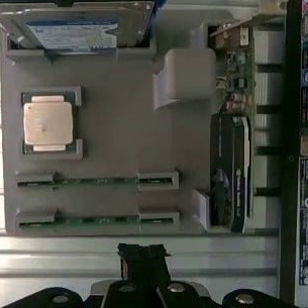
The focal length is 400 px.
Q: the square processor chip at pixel column 52, row 122 how wide
A: 4.5 centimetres
Q: How far is the square processor chip at pixel column 52, row 122 from the blue label at pixel column 73, row 34?
A: 9.5 centimetres
Q: From the camera's point of view, is the square processor chip at pixel column 52, row 122 or the blue label at pixel column 73, row 34 farther away?
A: the square processor chip
